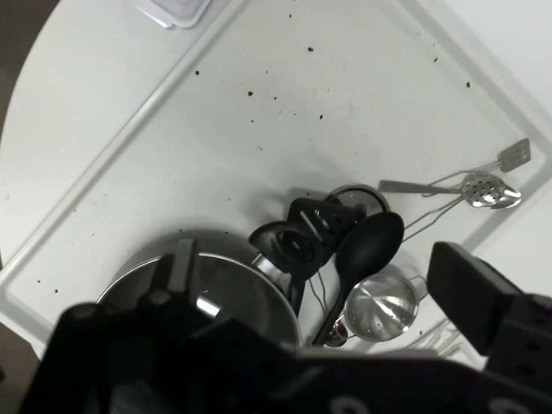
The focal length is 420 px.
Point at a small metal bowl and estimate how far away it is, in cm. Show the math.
Pixel: (382, 307)
Edges: (366, 340), (397, 274)
Apparent span = √((397 − 366)² + (340 − 274)²) = 73 px
True span ≈ 9.7 cm
Depth = focal length × true span / apparent span = 420 × 9.7 / 73 = 55.8 cm
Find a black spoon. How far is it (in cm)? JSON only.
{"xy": [370, 244], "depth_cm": 51.5}
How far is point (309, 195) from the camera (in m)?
0.56
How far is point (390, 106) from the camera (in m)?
0.54
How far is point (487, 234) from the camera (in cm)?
56.6
